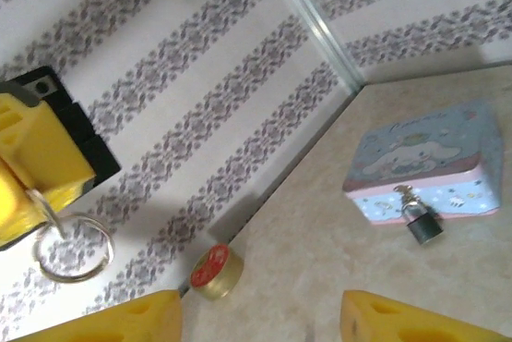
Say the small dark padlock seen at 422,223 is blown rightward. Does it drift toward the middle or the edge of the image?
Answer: The edge
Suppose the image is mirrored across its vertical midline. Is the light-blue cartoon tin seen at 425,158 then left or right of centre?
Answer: Left
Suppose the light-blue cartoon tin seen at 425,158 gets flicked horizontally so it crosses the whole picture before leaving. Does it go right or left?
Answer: Left
